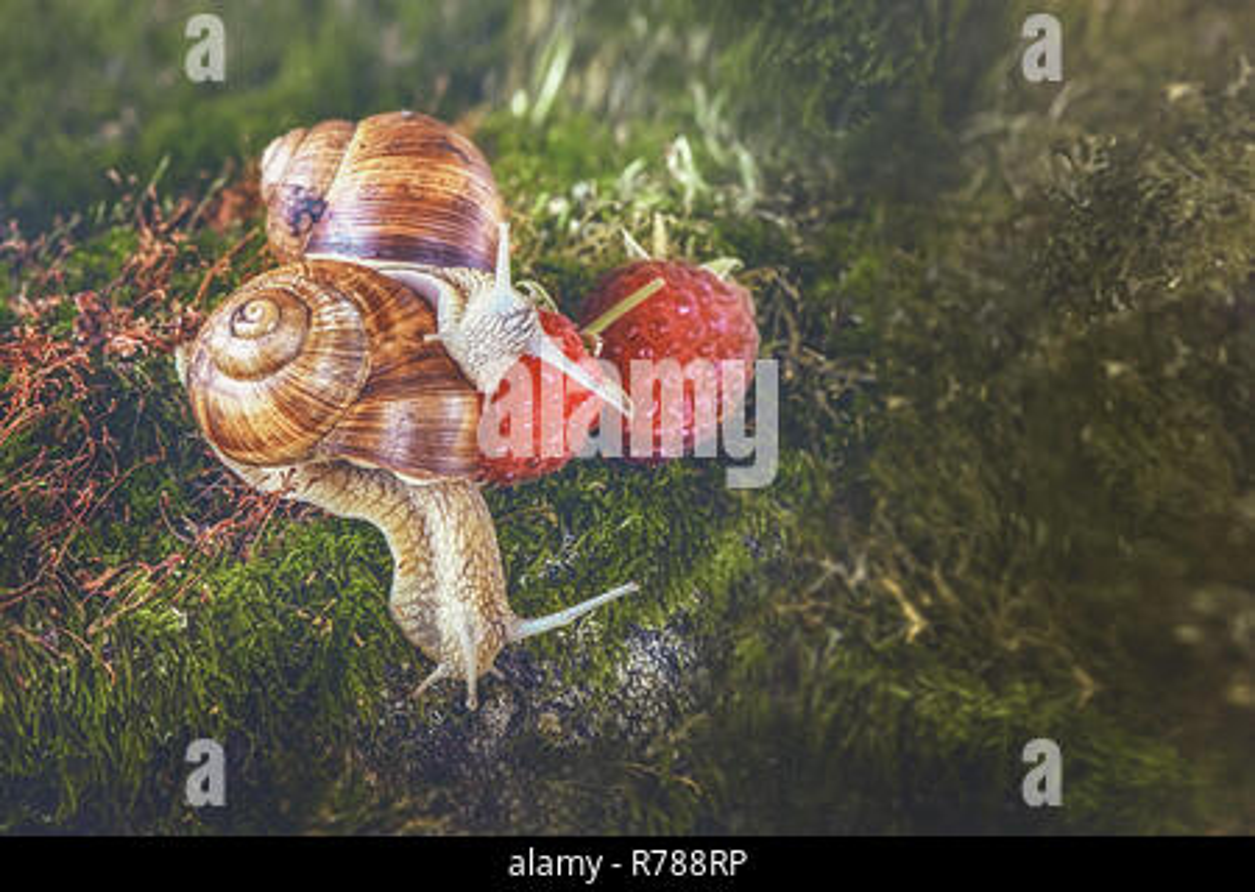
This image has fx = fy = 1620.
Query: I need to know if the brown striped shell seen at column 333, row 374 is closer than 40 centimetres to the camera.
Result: yes
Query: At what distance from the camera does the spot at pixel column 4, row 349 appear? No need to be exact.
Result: 24 centimetres
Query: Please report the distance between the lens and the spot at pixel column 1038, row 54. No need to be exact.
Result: 25 centimetres
